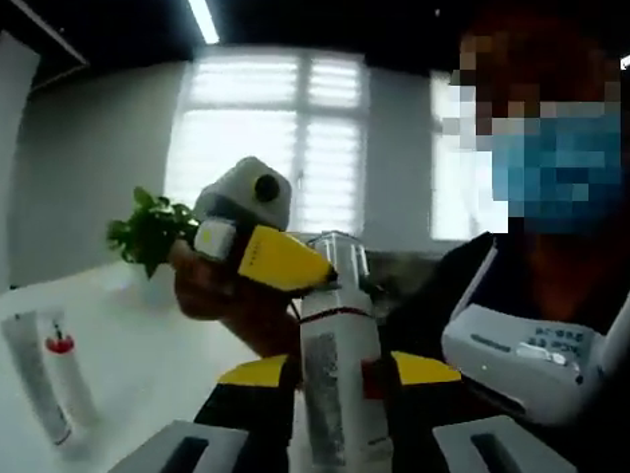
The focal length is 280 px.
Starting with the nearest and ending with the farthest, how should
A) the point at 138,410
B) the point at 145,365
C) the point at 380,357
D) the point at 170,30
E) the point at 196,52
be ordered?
the point at 380,357, the point at 138,410, the point at 145,365, the point at 170,30, the point at 196,52

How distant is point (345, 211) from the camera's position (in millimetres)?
2430

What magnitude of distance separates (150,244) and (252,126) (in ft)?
6.012

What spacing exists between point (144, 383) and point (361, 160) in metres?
2.311

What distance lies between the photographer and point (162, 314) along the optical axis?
74.0cm

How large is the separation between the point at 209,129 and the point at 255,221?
96.55 inches

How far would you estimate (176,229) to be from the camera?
86.7 cm

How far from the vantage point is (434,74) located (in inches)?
94.95

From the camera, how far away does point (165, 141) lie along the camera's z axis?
219.8cm

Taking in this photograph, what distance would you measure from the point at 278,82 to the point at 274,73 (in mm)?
114

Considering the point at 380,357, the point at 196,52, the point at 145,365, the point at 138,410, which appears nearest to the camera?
the point at 380,357

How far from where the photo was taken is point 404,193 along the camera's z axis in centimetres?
241.7

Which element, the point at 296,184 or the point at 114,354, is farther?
the point at 296,184

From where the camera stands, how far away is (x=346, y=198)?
2428 millimetres

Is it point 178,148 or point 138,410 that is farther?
point 178,148

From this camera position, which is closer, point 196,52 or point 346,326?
point 346,326

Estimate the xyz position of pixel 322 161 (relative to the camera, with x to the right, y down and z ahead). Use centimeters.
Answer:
(6.0, -64.6, 239.8)

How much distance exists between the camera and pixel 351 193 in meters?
2.428

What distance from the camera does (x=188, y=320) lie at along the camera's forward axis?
2.366 feet

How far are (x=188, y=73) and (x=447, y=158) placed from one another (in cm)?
264.3

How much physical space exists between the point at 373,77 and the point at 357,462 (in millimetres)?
2835

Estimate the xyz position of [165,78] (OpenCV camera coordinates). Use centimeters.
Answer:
(-148.8, -150.9, 217.5)

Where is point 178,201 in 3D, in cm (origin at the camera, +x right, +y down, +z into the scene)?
(-120.0, -29.6, 228.6)
